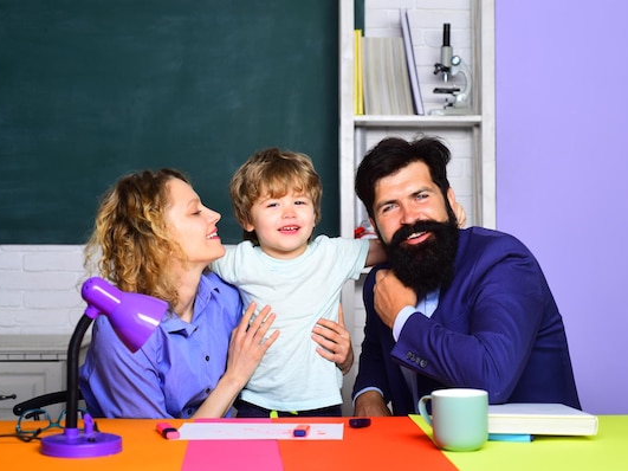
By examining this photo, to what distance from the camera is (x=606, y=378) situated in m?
3.82

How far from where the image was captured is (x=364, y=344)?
8.75 feet

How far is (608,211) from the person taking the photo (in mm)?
3812

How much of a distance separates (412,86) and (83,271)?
1.54 metres

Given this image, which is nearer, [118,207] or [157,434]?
[157,434]

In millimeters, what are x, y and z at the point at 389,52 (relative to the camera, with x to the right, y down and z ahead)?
(299, -723, 3653)

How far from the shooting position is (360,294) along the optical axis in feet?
12.2

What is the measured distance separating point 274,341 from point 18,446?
39.8 inches

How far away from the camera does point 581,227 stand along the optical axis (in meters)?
3.81

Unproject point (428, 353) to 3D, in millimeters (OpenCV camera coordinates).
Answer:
(258, 264, 2076)

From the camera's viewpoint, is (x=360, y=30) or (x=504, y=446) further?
(x=360, y=30)

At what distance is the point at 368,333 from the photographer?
267 cm

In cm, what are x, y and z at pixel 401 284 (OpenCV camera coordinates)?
(23, 13, 241)

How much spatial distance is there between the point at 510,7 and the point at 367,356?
1.84 metres

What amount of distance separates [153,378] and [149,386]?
3 cm

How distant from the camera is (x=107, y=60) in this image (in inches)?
151

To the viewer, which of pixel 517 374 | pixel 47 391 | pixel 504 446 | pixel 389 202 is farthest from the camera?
pixel 47 391

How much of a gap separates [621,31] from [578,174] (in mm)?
624

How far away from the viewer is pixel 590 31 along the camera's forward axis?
3834 millimetres

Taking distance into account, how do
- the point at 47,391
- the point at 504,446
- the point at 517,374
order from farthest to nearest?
the point at 47,391 > the point at 517,374 > the point at 504,446

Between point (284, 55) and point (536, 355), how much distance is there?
1.96 m

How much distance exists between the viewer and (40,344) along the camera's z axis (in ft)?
11.2

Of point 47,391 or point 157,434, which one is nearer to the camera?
point 157,434
